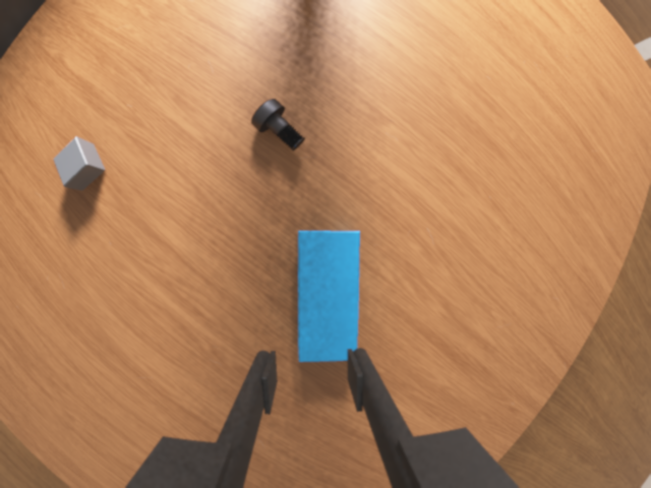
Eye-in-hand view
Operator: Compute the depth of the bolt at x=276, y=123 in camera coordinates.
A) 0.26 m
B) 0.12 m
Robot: A
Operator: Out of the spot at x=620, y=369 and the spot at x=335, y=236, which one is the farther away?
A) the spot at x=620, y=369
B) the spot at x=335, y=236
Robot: A
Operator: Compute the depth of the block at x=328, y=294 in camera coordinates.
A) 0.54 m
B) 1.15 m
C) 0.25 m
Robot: C
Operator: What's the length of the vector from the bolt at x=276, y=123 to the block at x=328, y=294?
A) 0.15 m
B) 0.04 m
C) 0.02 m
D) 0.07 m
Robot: A
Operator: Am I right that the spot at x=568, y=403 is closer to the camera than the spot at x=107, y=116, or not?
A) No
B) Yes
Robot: A
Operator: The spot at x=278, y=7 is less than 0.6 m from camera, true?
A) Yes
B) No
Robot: A
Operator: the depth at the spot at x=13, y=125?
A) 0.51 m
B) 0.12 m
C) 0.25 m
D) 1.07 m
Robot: C
